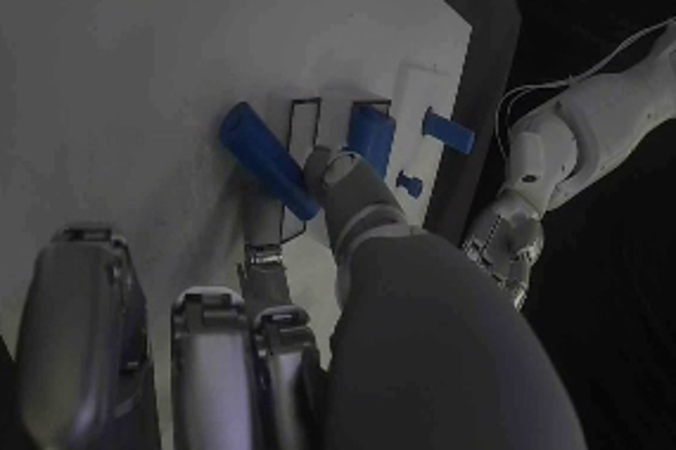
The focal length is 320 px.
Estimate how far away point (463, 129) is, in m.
0.238
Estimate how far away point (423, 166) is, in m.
0.299
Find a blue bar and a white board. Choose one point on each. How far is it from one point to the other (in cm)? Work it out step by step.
Blue bar: at (243, 131), depth ≈ 10.9 cm
White board: at (96, 5), depth ≈ 6.2 cm
Difference across the image ≈ 3.8 cm
Depth difference = 10.9 - 6.2 = 4.7 cm
Total distance = sqrt(difference across the image^2 + depth difference^2) = sqrt(3.8^2 + 4.7^2) = 6.0 cm
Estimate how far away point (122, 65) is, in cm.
7.6
